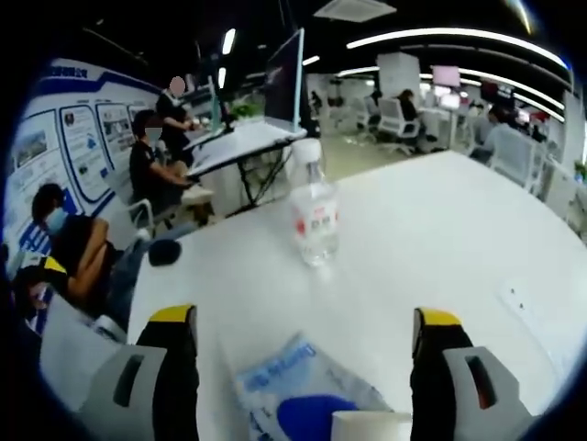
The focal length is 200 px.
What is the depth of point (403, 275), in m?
0.248
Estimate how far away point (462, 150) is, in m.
2.556
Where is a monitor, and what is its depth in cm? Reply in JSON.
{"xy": [284, 66], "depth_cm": 35.8}
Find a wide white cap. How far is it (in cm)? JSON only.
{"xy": [306, 149], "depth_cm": 19.1}
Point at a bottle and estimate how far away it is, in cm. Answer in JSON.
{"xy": [313, 197], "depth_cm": 21.4}
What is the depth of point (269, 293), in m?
0.260
